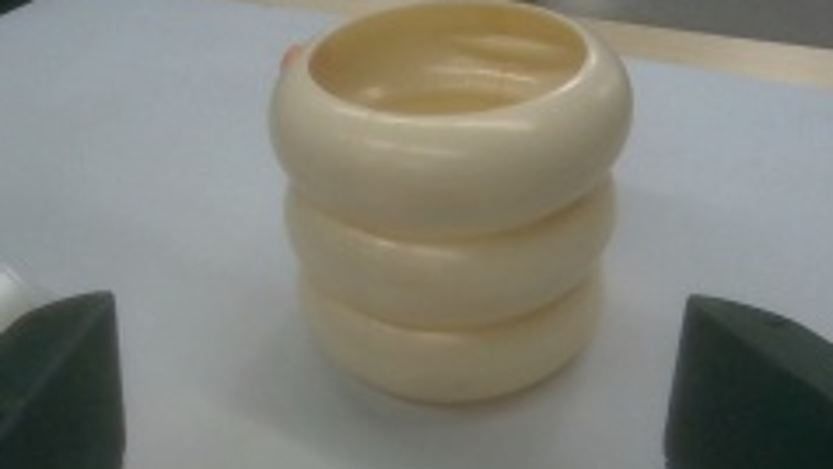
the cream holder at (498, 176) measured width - 9.4cm
